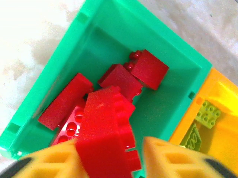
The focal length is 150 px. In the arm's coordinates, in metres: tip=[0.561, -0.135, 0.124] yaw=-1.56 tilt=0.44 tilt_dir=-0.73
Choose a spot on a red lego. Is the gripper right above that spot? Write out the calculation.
Red lego: pixel (106, 129)
Where the gripper would land: (117, 143)
Error right in the image: about -0.013 m
Error up in the image: about 0.019 m
Image right, in the arm's axes = (cos(yaw), sin(yaw)) = (cos(-1.56), sin(-1.56)) = (0.011, -1.000)
Image up, in the arm's axes = (-sin(yaw), cos(yaw)) = (1.000, 0.011)
Move = error right * image right + error up * image up = -0.013 * (0.011, -1.000) + 0.019 * (1.000, 0.011) = (0.019, 0.013) m
New position = tip + move = (0.561, -0.135) + (0.019, 0.013) = (0.580, -0.122) m
Distance to move = sqrt(0.019^2 + 0.013^2) = 0.023 m
Lined up (within 0.02 m)? 0.023 >= 0.02, so no
